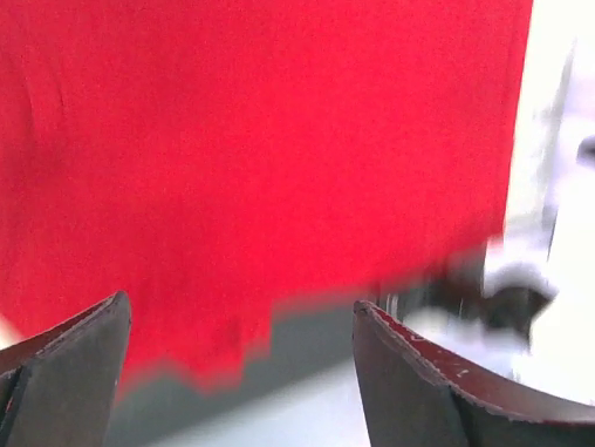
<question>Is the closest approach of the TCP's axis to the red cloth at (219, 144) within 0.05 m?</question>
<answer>No.</answer>
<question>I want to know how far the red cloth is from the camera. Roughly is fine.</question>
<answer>0.37 m.</answer>
